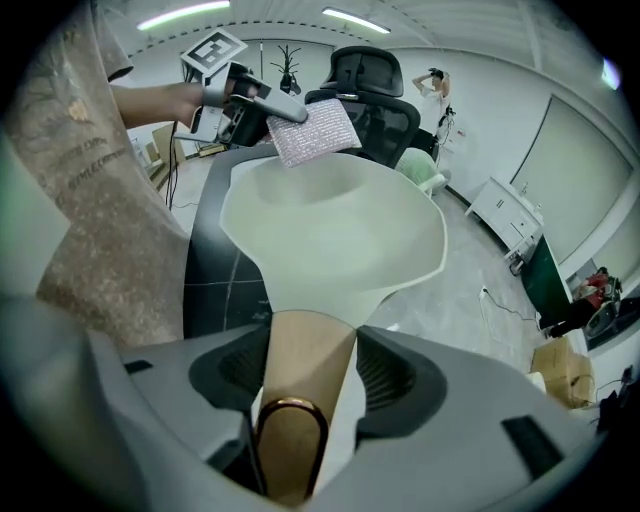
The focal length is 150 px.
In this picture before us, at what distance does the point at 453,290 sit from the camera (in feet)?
3.44

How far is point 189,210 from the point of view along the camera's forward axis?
59.01 inches

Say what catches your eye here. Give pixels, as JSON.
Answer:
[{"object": "handle", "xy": [305, 351]}]

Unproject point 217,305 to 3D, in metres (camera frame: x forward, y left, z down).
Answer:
(0.185, 0.145, 0.075)

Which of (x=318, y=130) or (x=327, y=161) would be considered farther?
(x=327, y=161)

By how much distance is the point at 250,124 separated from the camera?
172 millimetres

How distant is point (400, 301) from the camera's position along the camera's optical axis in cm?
100.2

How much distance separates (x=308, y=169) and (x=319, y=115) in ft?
0.33

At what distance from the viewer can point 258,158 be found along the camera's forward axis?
1.700 ft

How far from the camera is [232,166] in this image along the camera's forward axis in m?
0.46

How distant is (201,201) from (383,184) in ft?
1.43

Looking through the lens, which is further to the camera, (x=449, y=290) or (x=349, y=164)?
(x=449, y=290)

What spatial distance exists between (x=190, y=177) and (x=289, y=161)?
10.020 feet

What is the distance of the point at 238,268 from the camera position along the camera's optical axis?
22.4 cm

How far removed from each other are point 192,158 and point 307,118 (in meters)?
4.24

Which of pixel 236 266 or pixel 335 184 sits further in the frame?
pixel 335 184

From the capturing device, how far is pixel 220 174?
1.379 feet

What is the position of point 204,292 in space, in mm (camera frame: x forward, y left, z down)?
(194, 175, 60)
